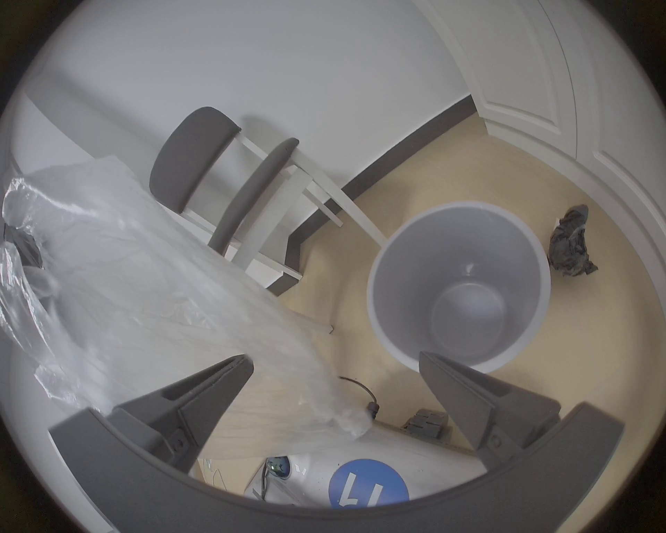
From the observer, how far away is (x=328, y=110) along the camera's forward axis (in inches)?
22.43

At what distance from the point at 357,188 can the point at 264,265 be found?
0.58 meters

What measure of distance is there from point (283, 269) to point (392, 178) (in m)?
0.66

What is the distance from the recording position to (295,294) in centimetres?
86.6

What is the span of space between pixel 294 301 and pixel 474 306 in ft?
2.35

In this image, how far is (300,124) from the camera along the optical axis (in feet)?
1.98

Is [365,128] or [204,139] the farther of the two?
[365,128]

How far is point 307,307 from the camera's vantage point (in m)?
0.74

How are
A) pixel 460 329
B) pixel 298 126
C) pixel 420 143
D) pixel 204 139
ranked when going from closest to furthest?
1. pixel 460 329
2. pixel 204 139
3. pixel 298 126
4. pixel 420 143

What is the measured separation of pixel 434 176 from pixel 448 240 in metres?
0.47

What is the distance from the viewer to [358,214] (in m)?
0.44

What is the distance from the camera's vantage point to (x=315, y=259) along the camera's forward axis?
34.96 inches

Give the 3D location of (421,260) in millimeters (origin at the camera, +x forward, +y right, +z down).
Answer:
(309, 163, -11)

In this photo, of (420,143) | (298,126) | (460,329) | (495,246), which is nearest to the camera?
(495,246)

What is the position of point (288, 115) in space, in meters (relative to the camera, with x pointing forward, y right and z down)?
(0.567, -0.177, -0.602)

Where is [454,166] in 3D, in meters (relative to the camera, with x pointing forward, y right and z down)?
(0.527, 0.446, -0.369)

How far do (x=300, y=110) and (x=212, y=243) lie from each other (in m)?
0.62

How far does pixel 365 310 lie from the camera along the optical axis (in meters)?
0.54

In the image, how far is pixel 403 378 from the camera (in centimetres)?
36.7

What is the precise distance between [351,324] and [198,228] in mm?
686

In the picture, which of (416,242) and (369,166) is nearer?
(416,242)

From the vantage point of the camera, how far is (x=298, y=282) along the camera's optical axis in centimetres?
89.3

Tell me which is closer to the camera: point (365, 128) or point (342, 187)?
point (365, 128)
